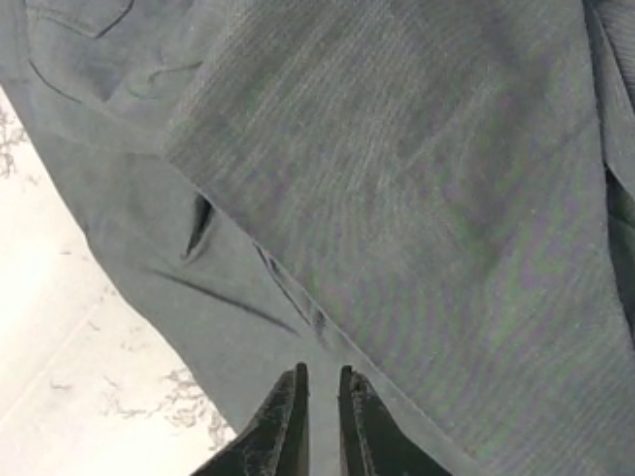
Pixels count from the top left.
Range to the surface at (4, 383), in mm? 361 mm.
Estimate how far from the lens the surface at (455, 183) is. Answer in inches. 8.9 in.
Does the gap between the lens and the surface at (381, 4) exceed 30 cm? No.
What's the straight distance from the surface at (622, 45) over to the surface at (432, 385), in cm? 11.3 cm.
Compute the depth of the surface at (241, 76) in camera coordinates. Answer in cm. 19.7 cm.
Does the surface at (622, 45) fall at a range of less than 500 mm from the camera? Yes.
